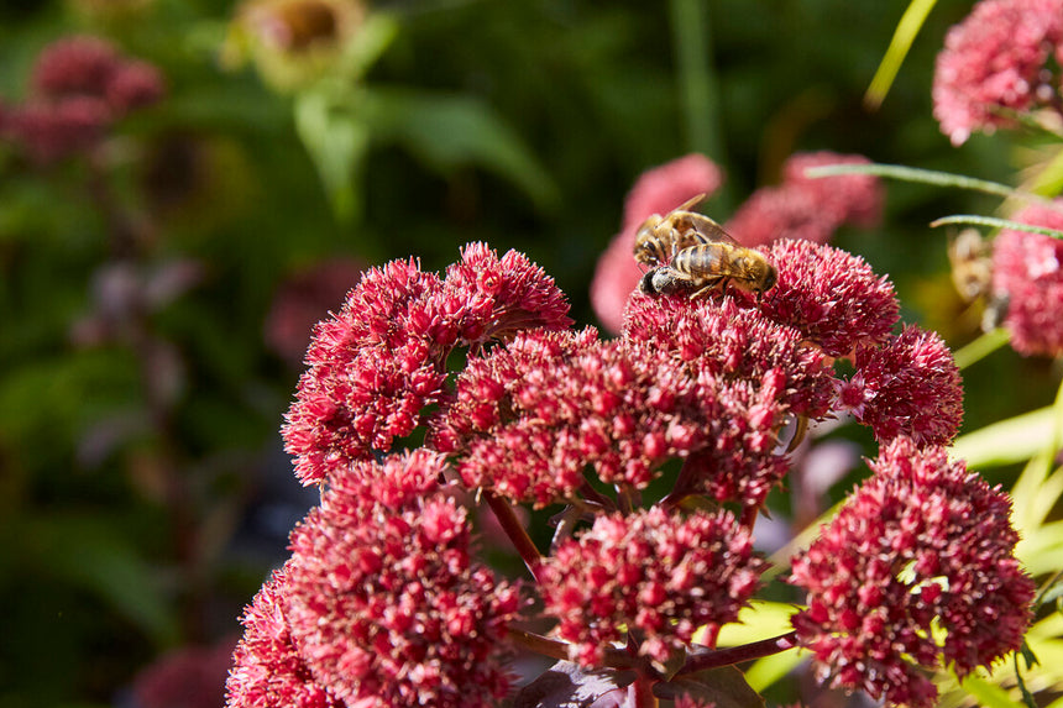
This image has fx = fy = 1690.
> Find which of the pink sedum flower cluster near 371,646 and the narrow lime-green leaf near 911,176 lies farther from the camera.
Probably the narrow lime-green leaf.
> What's the straight distance from the narrow lime-green leaf near 911,176 over to the pink sedum flower cluster near 371,646?
Roughly 7.2 cm in a straight line.
